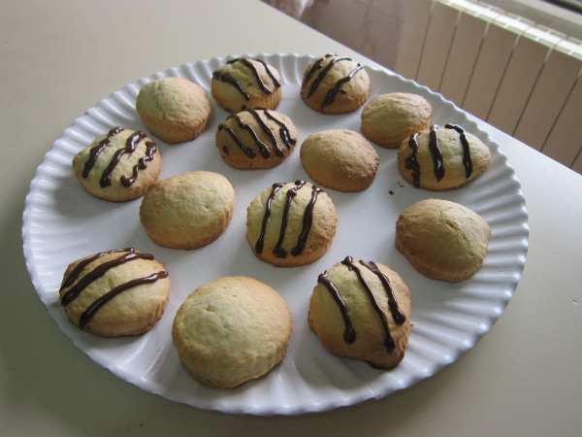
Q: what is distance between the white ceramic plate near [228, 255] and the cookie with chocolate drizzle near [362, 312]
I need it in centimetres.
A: 9.4 centimetres
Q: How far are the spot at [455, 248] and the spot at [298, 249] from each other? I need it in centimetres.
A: 8.8 centimetres
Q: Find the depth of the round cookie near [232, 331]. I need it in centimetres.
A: 31.1 centimetres
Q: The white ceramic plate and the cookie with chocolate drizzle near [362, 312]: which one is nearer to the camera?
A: the cookie with chocolate drizzle
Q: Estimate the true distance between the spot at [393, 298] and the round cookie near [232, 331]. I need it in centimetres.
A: 8.4 centimetres
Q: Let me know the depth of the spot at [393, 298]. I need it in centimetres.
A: 32.4 centimetres
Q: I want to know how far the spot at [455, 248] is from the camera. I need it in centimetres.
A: 35.2 centimetres
